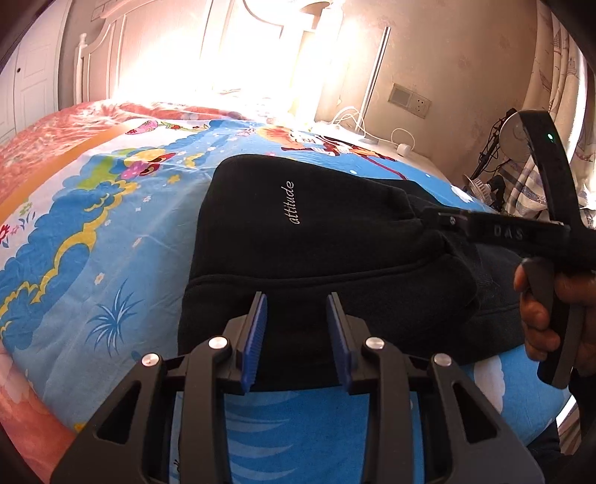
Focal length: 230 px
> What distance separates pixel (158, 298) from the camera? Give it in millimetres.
About 137 mm from the camera.
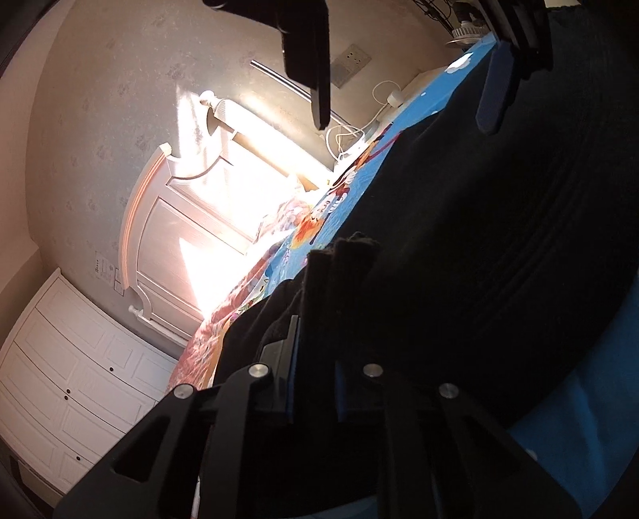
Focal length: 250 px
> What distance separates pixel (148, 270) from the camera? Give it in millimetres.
About 1142 mm from the camera.
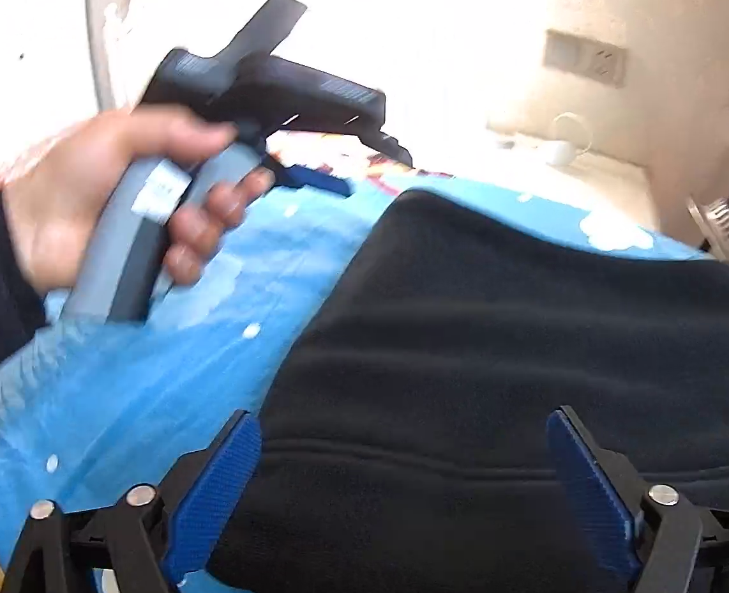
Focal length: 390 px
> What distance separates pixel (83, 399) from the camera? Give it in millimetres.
About 227 mm from the camera.
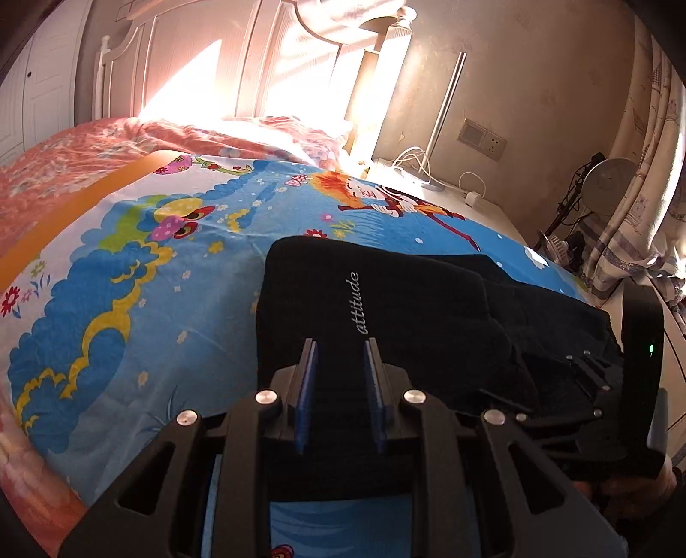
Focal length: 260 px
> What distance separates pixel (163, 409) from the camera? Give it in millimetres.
About 134 mm from the camera.
